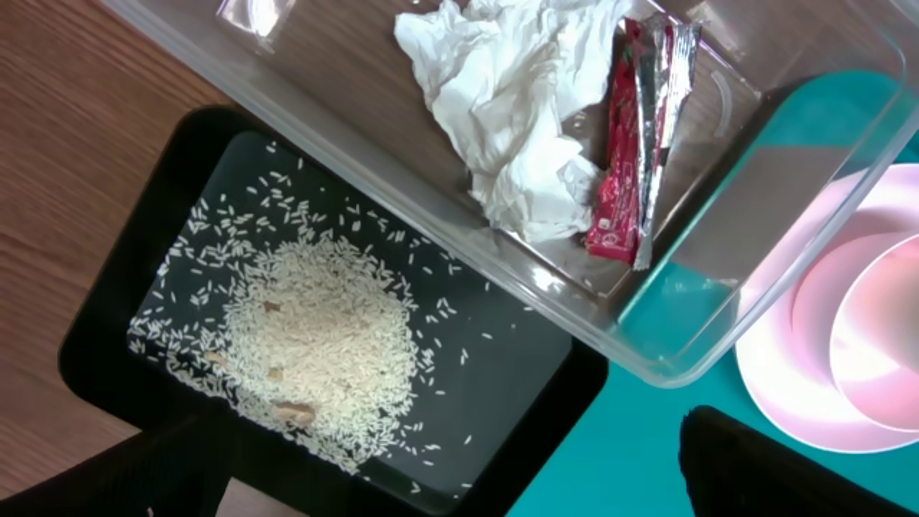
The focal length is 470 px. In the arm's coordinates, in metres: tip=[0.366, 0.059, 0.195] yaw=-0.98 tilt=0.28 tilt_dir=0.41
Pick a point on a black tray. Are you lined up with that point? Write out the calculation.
Black tray: pixel (576, 375)
Going straight down, the gripper lands at: (443, 258)
Gap right in the image ≈ 0.086 m
Gap up in the image ≈ -0.076 m
Image right, in the arm's axes = (cos(yaw), sin(yaw)) = (cos(-0.98), sin(-0.98)) = (0.557, -0.830)
Image up, in the arm's axes = (-sin(yaw), cos(yaw)) = (0.830, 0.557)
Move = gap right × image right + gap up × image up = 0.086 × (0.557, -0.830) + (-0.076) × (0.830, 0.557) = (-0.015, -0.114) m
Target = tip + move = (0.366, 0.059) + (-0.015, -0.114) = (0.351, -0.055) m
Length of the move = √((-0.015)² + (-0.114)²) = 0.115 m
Lined up (within 0.02 m)? 0.115 ≥ 0.02, so no
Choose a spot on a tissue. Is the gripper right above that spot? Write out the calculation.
Tissue: pixel (519, 99)
Going straight down, the gripper lands at: (443, 258)
Gap right in the image ≈ 0.039 m
Gap up in the image ≈ 0.090 m
Image right, in the arm's axes = (cos(yaw), sin(yaw)) = (cos(-0.98), sin(-0.98)) = (0.557, -0.830)
Image up, in the arm's axes = (-sin(yaw), cos(yaw)) = (0.830, 0.557)
Move = gap right × image right + gap up × image up = 0.039 × (0.557, -0.830) + 0.090 × (0.830, 0.557) = (0.096, 0.018) m
Target = tip + move = (0.366, 0.059) + (0.096, 0.018) = (0.462, 0.077) m
Length of the move = √(0.096² + 0.018²) = 0.098 m
Lined up (within 0.02 m)? 0.098 ≥ 0.02, so no
